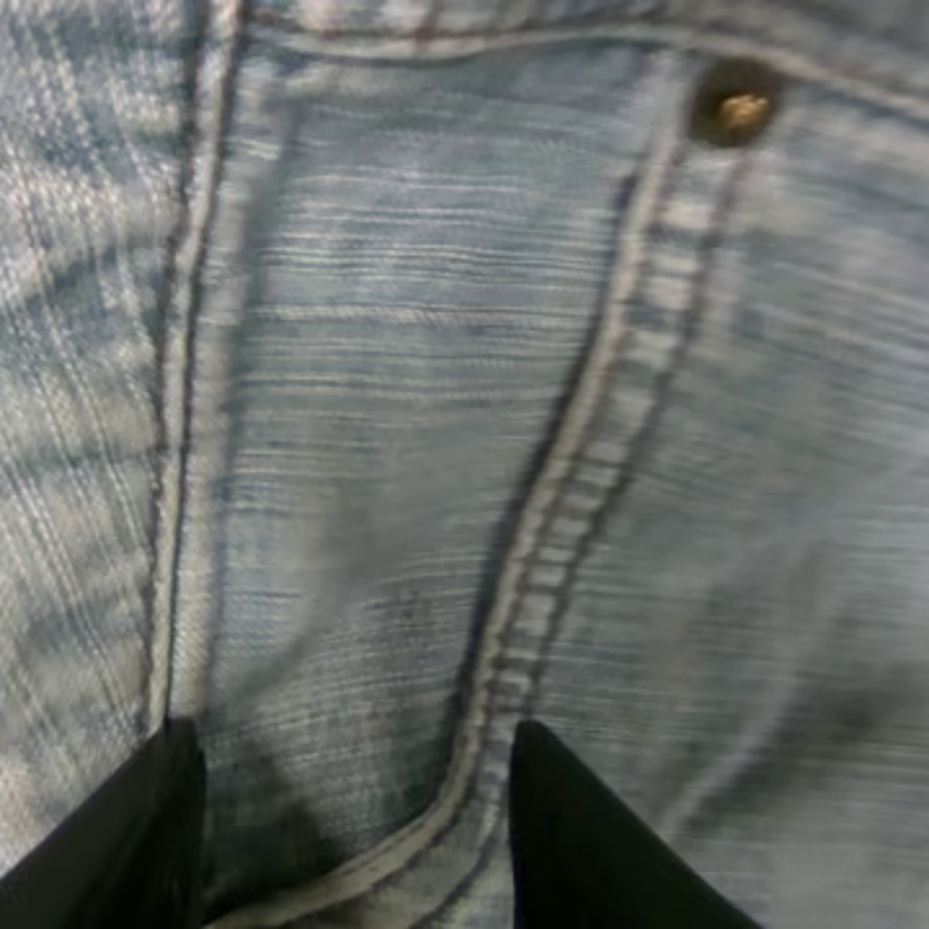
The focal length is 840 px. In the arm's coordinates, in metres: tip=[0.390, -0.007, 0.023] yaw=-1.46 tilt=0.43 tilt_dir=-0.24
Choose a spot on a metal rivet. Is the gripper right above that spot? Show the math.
Metal rivet: at (736, 94)
Going straight down, the gripper lands at: (321, 674)
Error right in the picture ≈ 0.067 m
Error up in the picture ≈ 0.093 m
Picture right, in the arm's axes = (cos(yaw), sin(yaw)) = (cos(-1.46), sin(-1.46)) = (0.111, -0.994)
Picture up, in the arm's axes = (-sin(yaw), cos(yaw)) = (0.994, 0.111)
Move = error right × picture right + error up × picture up = 0.067 × (0.111, -0.994) + 0.093 × (0.994, 0.111) = (0.100, -0.056) m
New position = tip + move = (0.390, -0.007) + (0.100, -0.056) = (0.490, -0.063) m
Length of the move = √(0.100² + (-0.056)²) = 0.115 m
Lined up (within 0.02 m)? 0.115 ≥ 0.02, so no
